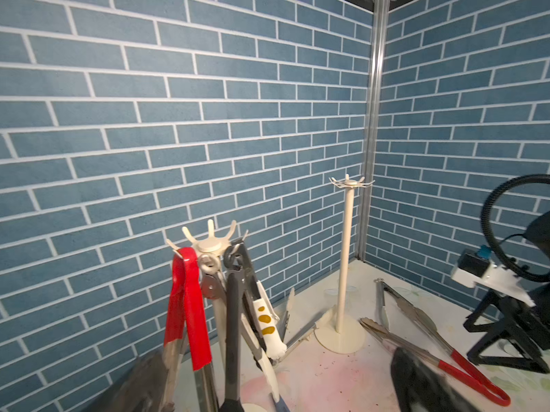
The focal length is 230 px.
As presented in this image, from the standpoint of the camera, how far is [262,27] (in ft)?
1.870

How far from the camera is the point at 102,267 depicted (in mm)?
482

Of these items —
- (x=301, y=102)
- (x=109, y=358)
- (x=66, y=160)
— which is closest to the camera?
(x=66, y=160)

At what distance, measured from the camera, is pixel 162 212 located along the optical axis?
1.727 ft

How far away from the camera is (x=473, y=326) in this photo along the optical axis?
1.233 ft

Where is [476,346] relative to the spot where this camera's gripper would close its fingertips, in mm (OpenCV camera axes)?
(295, 137, 231)

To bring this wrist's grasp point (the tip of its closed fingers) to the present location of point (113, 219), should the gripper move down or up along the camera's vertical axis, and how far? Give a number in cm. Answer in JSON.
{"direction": "up", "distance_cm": 2.9}

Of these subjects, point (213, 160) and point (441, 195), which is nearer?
point (213, 160)

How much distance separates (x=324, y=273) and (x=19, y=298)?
87.4 centimetres

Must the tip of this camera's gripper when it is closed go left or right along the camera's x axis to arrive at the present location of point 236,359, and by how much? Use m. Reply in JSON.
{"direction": "left", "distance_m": 0.045}

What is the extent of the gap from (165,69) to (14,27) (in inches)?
7.93

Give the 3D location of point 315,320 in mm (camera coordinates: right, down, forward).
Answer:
(124, 327, 682)

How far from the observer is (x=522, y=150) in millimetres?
598

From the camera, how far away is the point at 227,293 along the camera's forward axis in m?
0.256

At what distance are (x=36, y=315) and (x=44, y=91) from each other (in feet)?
1.257

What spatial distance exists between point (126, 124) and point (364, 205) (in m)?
0.862

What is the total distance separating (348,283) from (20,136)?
905mm

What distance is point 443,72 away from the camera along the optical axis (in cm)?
69.9

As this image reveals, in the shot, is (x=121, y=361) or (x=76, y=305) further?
(x=121, y=361)

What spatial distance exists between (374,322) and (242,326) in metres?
0.517

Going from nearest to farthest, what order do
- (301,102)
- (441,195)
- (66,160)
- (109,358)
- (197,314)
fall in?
(197,314), (66,160), (109,358), (301,102), (441,195)

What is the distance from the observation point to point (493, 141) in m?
0.640

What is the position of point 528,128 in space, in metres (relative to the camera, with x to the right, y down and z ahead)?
(0.633, -0.180, 0.583)

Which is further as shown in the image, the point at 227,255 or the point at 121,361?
the point at 121,361

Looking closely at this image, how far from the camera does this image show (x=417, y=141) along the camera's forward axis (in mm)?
788

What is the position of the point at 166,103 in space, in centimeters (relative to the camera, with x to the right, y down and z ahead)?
(-22.2, -19.5, 48.6)

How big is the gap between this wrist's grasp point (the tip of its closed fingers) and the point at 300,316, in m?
0.667
